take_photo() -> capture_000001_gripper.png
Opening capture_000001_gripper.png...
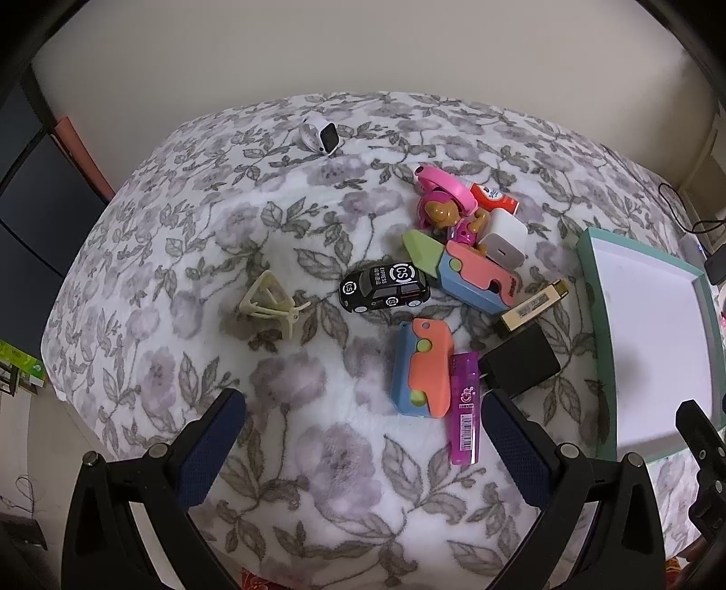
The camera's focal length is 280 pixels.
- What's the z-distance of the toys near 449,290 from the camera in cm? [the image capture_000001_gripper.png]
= 20.7
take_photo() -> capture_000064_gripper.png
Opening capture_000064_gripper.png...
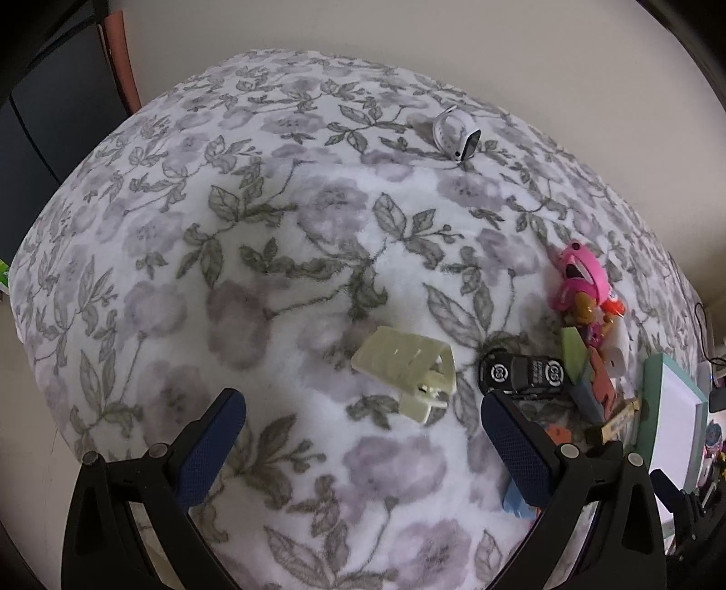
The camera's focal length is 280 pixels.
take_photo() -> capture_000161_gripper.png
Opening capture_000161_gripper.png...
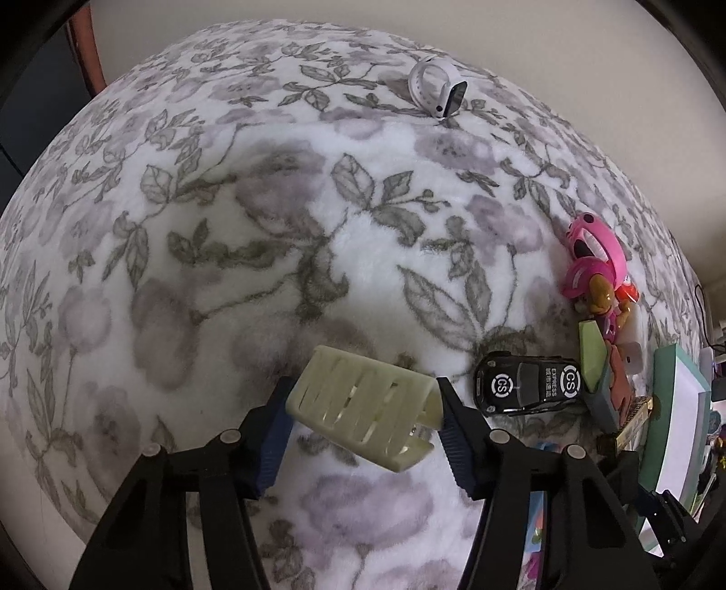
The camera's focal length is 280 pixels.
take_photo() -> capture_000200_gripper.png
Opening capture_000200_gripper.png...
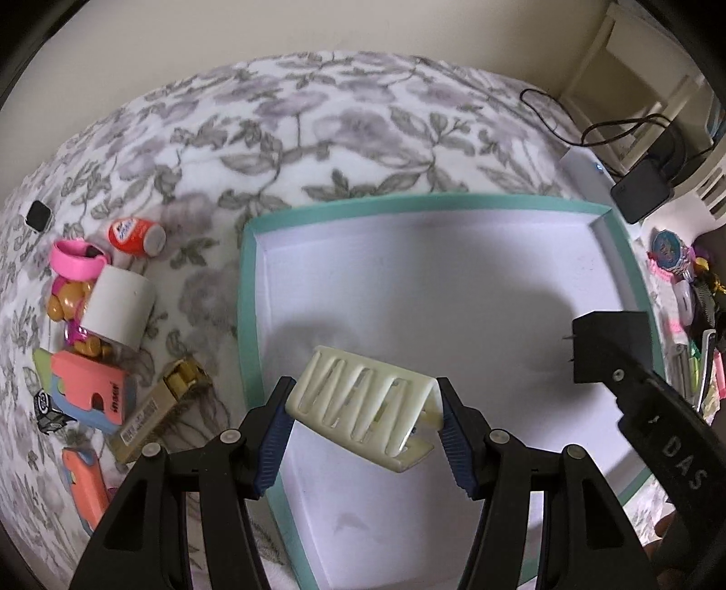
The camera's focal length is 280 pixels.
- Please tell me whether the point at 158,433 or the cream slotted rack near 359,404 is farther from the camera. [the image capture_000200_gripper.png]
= point at 158,433
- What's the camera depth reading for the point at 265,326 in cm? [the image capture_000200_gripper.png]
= 14.1
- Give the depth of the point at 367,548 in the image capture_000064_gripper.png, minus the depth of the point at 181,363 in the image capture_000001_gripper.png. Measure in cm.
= -9.9
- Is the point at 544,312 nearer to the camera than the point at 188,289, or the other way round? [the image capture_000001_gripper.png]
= point at 544,312
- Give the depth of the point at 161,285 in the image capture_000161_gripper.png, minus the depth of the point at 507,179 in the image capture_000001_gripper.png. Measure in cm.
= -14.4
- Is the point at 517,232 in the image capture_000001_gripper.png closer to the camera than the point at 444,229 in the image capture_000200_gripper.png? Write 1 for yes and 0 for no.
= 0
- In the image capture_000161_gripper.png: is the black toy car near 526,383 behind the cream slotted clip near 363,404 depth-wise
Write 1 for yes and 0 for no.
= 1
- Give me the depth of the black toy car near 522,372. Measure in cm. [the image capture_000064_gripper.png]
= 15.9
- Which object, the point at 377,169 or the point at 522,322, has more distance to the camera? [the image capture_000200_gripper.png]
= point at 377,169
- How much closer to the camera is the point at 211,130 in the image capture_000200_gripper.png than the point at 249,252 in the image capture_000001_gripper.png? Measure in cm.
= 8.4
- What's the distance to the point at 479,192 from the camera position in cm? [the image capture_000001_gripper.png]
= 25.3
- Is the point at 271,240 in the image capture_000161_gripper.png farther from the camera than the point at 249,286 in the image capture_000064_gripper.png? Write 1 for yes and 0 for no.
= 0
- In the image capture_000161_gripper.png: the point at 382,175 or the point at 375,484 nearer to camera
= point at 375,484
